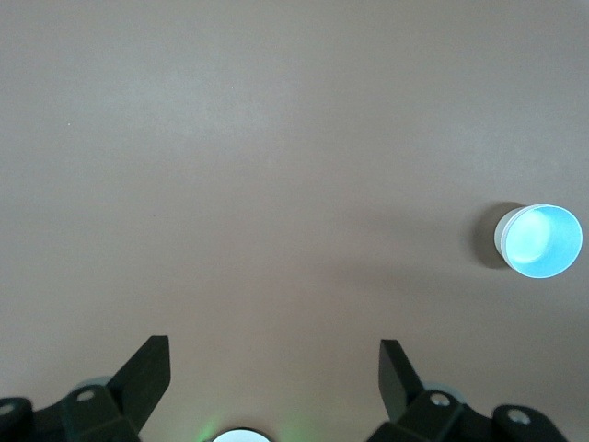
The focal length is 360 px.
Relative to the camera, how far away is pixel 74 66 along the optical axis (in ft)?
1.915

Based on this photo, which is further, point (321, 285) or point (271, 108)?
point (321, 285)

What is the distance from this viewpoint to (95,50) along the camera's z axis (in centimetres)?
57.9

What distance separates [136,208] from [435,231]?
1.712 ft

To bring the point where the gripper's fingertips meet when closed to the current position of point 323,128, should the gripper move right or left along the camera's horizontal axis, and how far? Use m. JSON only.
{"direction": "right", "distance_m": 0.054}

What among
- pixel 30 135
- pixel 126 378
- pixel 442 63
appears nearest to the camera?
pixel 126 378

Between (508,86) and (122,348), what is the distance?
2.682 feet

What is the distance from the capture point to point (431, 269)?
2.052 ft

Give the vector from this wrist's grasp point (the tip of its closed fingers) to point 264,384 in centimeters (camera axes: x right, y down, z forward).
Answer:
(-5.2, 24.0, 50.9)

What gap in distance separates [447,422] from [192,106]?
0.593 metres

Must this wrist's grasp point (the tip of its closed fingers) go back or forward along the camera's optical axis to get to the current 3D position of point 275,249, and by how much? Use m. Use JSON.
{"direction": "forward", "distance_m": 0.463}

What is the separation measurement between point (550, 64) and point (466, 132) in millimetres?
163

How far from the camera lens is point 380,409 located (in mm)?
675

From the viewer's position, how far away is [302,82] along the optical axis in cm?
57.9

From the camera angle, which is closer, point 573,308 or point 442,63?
point 442,63

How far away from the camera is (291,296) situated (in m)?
0.641

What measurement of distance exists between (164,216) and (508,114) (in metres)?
0.603

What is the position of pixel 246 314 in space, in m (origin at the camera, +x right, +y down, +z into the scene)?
(-0.093, 0.163, 0.650)

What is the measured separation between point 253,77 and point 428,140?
1.002ft

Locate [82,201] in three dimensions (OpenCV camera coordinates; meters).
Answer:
(-0.378, -0.042, 0.622)

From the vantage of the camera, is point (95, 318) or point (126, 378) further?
point (95, 318)

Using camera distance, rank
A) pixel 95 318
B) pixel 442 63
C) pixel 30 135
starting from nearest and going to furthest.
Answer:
pixel 442 63 < pixel 30 135 < pixel 95 318

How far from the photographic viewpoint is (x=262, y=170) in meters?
0.605

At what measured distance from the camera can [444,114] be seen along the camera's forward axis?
1.908 feet

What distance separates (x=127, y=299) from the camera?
0.652 m

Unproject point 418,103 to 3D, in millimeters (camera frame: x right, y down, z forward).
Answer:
(197, -198, 580)

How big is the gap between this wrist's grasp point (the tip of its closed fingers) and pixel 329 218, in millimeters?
462
